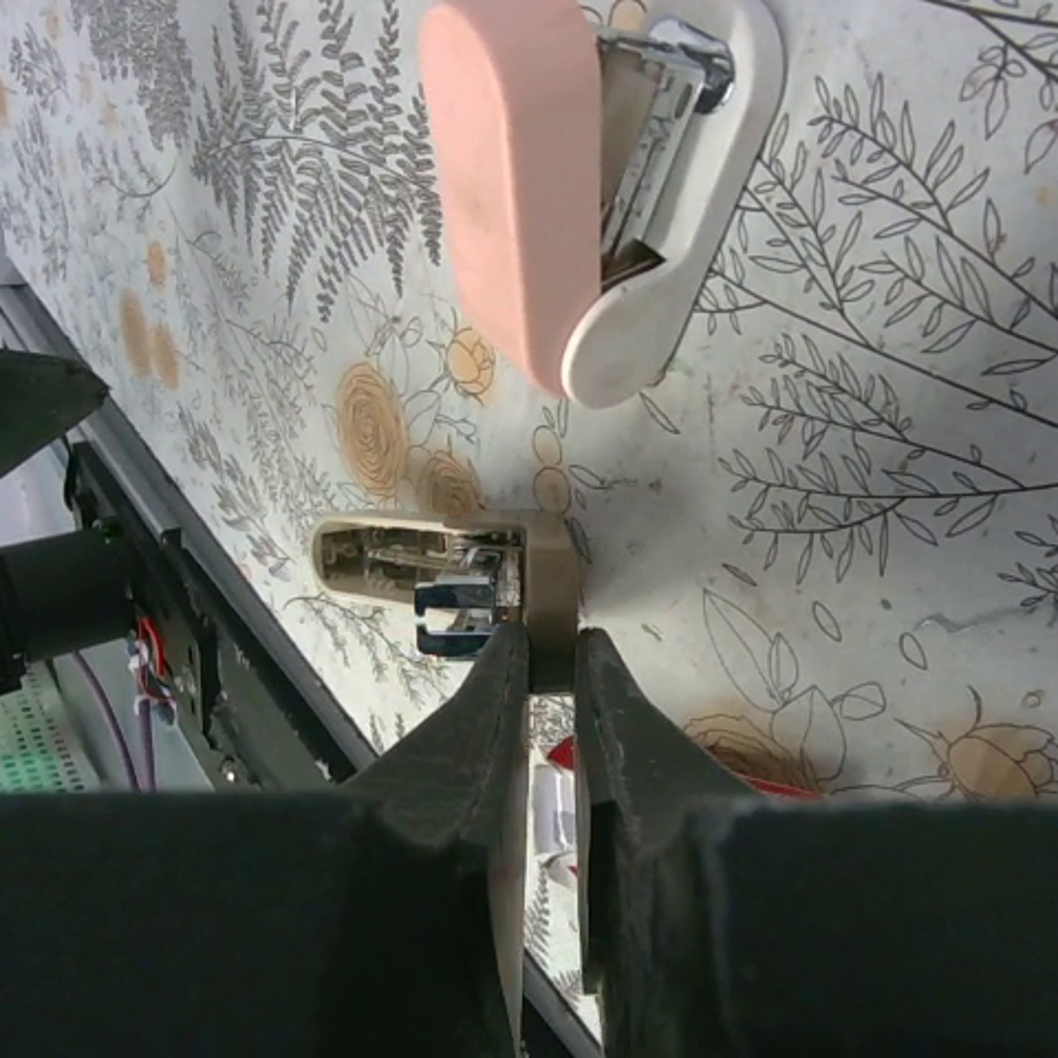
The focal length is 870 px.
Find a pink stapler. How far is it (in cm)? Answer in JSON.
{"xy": [598, 148], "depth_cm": 11.7}
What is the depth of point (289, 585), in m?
0.323
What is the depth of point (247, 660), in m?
0.376
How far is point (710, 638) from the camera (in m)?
0.167
